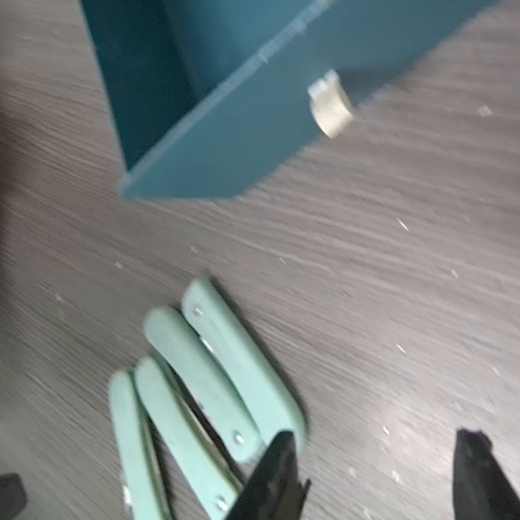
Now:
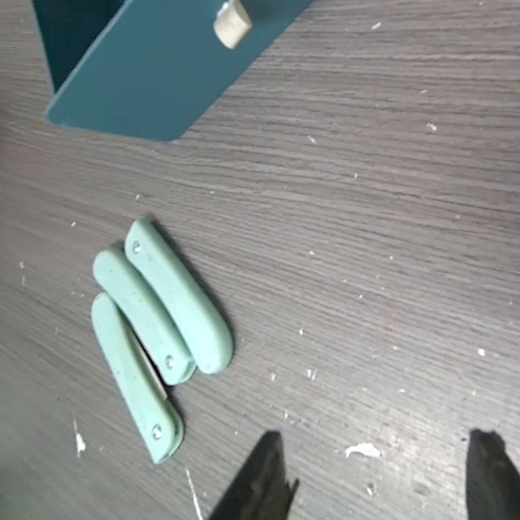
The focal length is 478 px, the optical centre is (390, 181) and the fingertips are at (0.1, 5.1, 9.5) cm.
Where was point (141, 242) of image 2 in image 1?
[202, 304]
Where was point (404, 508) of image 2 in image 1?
out of view
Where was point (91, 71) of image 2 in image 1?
[174, 157]
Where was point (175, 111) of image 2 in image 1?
[248, 176]
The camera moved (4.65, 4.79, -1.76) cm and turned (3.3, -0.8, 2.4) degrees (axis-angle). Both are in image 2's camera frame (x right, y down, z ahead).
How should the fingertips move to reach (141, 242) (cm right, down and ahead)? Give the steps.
Same point in image 1: (202, 304)
Lens distortion: small
Corrected for the turn = (202, 304) rotated by (-3.3, 0.8, -2.4) degrees = (212, 341)
Shift in y = 341 − 242 = 99 px
Pixels from centre = 341 − 181 = 160 px
Depth = (focal length × move down − pixels from centre × move ahead) ÷ shift = (478 × 4.79 − 160 × (-1.76)) ÷ 99 = (2289.62 − (-281.6)) ÷ 99 = 2571.22 ÷ 99 = 26.0 cm
Right of the camera ≈ -13.5 cm
Down from the camera ≈ 3.1 cm
Offset = (right, down, depth) − fingertips = (-13.5, 3.1, 26.0) − (0.1, 5.1, 9.5) = (-13.6, -2.0, 16.5) cm
Between the fingers? no
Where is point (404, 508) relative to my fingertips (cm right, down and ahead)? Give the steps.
Same point in image 1: out of view, so can't triangulate
Depth by eye ≈ 18.5 cm
Right of the camera ≈ 0.6 cm
Down from the camera ≈ 11.8 cm
Offset = (right, down, depth) − fingertips = (0.6, 11.8, 18.5) − (0.1, 5.1, 9.5) = (0.5, 6.7, 9.0) cm
Between the fingers? no
